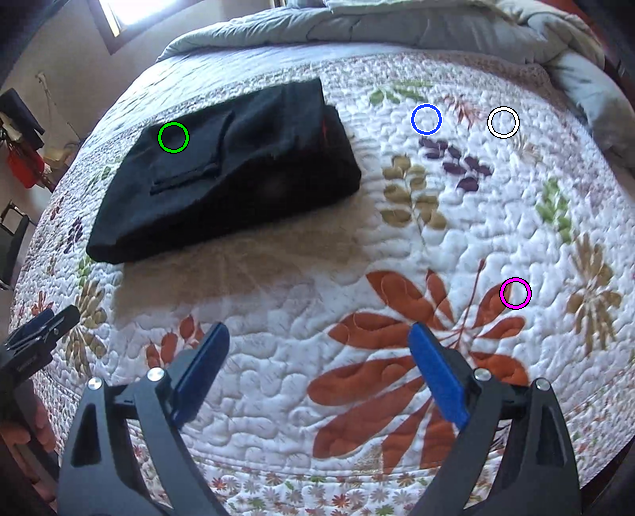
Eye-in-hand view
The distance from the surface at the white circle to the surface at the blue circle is 14 centimetres.
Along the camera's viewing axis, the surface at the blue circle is 25 centimetres out.
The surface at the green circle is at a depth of 24 centimetres.
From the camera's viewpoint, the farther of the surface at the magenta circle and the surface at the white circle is the surface at the white circle.
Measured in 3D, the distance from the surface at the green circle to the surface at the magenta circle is 40 centimetres.
